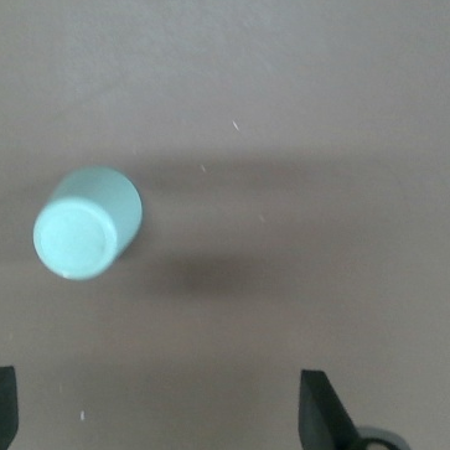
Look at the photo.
Prompt: How far does the arm still need to advance before the fingertips are even with the sage-green cup at pixel 86,226, in cm? No need to be exact. Format: JSON
Response: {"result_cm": 15}

Prompt: Side of the sage-green cup at pixel 86,226 with respect to the end effector: left or right? Format: JSON
Response: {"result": "left"}

Prompt: Figure out if the end effector must move up or down in its own image frame to point at the sage-green cup at pixel 86,226. Format: JSON
Response: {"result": "up"}

